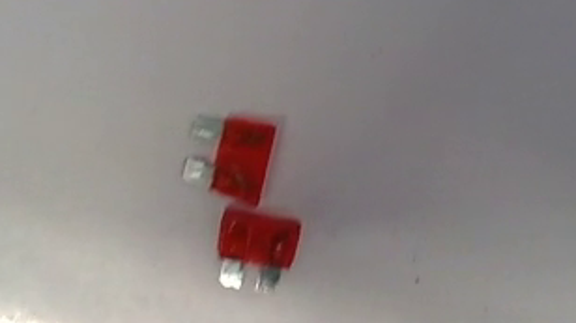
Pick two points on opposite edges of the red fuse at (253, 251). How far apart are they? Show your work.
True size: about 1.8 cm
Edges: (218, 245), (291, 259)
Size in pixels = sqrt((291 - 218)^2 + (259 - 245)^2) = 74 px
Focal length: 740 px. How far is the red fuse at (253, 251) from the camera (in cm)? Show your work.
Distance = focal length * true size / size in pixels = 740 * 1.8 / 74 = 18.0 cm
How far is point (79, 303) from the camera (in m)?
0.178
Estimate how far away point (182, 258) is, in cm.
17.6
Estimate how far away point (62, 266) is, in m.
0.175
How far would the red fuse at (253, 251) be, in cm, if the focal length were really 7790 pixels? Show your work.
Distance = focal length * true size / size in pixels = 7790 * 1.8 / 74 = 189.5 cm
